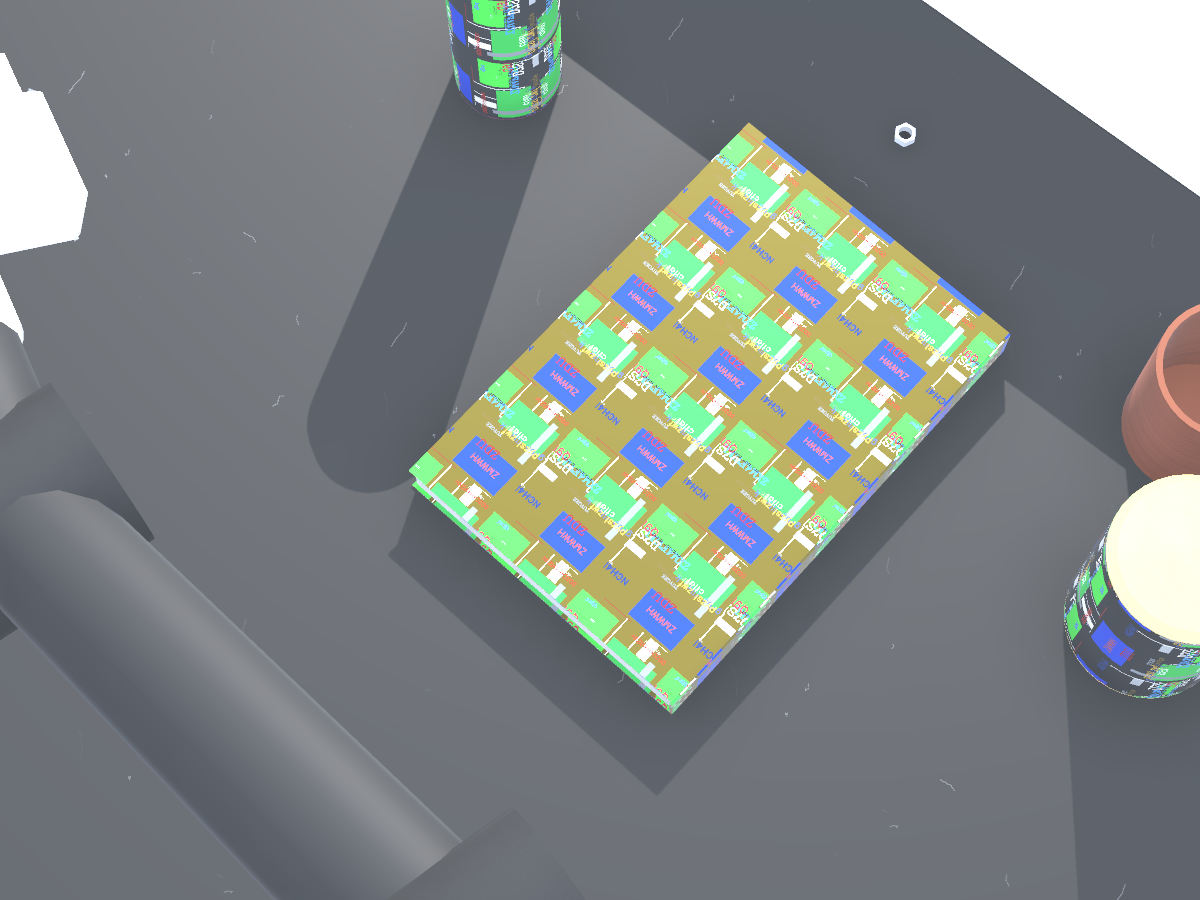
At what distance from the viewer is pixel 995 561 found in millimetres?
1157

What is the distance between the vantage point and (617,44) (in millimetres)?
1242

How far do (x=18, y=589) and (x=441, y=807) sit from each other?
1.045ft

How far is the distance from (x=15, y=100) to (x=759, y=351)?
36.6 cm

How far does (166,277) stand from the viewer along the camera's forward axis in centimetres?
120.2

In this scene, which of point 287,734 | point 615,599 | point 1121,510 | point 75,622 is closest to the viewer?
point 287,734

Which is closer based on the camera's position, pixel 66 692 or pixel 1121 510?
pixel 1121 510

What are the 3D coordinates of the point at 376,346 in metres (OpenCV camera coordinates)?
(-0.107, -0.049, 1.191)

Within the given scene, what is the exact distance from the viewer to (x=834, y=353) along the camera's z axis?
1165 millimetres

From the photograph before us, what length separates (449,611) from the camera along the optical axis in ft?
3.772

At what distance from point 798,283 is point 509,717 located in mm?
245

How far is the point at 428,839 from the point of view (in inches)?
28.98

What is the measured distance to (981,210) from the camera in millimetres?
1213

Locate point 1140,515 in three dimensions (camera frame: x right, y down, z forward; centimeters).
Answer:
(22.7, 2.8, 104.9)

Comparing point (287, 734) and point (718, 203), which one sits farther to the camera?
point (718, 203)

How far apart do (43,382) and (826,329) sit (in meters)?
0.372

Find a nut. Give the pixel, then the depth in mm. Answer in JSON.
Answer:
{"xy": [907, 129], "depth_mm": 1224}

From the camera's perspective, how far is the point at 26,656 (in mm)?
1143
